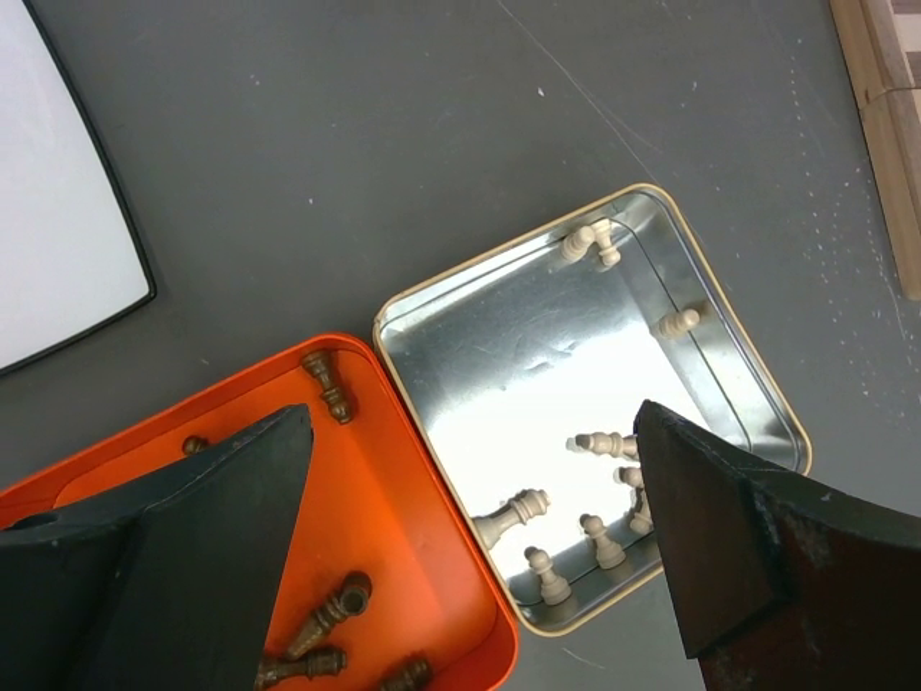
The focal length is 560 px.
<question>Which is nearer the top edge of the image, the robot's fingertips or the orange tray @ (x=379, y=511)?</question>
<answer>The robot's fingertips are closer to the top edge than the orange tray @ (x=379, y=511).</answer>
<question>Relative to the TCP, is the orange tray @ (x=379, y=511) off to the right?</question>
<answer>no</answer>
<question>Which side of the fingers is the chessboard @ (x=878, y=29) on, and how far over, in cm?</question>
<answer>Close to 28.5 centimeters to the right.</answer>
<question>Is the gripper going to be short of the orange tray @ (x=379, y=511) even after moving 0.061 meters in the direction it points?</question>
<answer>no</answer>
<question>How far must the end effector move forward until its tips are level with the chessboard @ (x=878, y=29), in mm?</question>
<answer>I'd say 345 millimeters.</answer>
